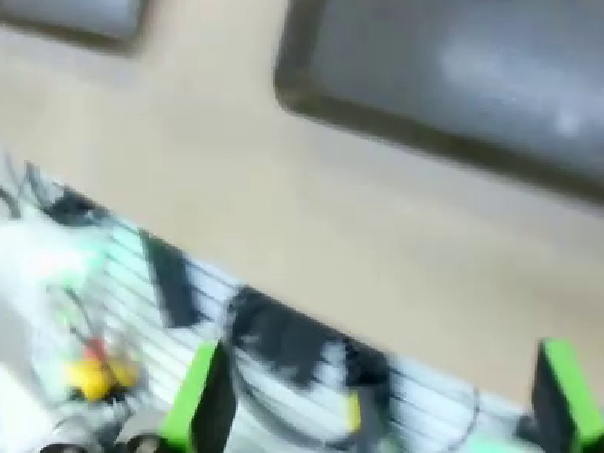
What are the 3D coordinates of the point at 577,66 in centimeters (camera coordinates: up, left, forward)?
(10.1, -17.1, 30.7)

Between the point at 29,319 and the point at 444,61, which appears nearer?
the point at 444,61

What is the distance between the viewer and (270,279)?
46.9 cm

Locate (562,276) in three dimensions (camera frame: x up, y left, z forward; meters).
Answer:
(-0.035, -0.171, 0.338)

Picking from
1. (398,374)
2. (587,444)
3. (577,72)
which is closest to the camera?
(587,444)

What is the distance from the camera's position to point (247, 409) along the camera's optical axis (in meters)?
0.709

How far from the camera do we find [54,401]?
35.91 inches

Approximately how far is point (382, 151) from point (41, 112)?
1.496 feet

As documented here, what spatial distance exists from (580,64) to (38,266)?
2.504 feet

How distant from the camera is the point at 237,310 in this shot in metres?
0.675

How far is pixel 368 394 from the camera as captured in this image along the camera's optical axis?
56.2cm

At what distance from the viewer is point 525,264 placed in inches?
13.83

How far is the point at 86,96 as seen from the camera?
22.59 inches

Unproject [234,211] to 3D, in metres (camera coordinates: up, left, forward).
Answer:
(0.013, 0.059, 0.479)

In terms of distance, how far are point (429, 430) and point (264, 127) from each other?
370mm

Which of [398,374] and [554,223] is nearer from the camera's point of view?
[554,223]

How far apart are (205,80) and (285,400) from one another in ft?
1.320

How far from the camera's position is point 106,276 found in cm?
83.0

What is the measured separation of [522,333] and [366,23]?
248 mm

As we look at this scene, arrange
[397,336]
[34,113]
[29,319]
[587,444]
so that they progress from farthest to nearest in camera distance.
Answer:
[29,319] → [34,113] → [397,336] → [587,444]

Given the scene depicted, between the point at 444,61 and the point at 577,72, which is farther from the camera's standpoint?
the point at 444,61

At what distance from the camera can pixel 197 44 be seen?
47.5 cm

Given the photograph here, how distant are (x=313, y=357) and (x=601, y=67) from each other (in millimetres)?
442
